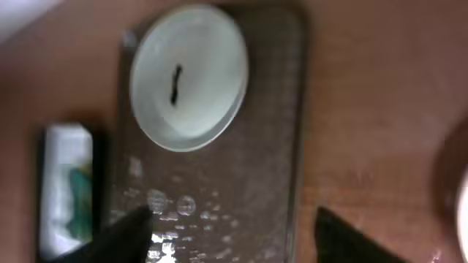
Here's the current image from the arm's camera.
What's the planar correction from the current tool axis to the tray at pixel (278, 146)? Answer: 2.0 in right and 2.2 in down
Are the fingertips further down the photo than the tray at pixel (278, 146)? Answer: yes
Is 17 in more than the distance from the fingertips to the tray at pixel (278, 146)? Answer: yes
